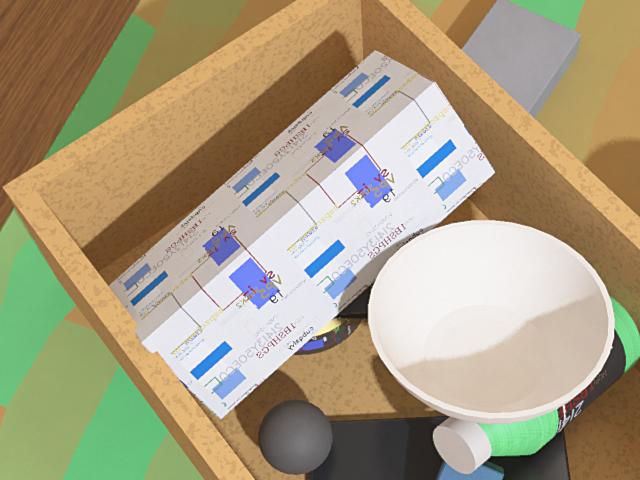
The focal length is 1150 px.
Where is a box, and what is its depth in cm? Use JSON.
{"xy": [301, 230], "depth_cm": 60.2}
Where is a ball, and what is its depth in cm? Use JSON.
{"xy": [295, 437], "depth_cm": 64.0}
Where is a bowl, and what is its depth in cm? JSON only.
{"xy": [491, 321], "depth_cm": 63.4}
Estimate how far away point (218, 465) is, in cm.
56.4
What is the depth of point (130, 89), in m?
0.82
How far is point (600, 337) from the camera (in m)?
0.59
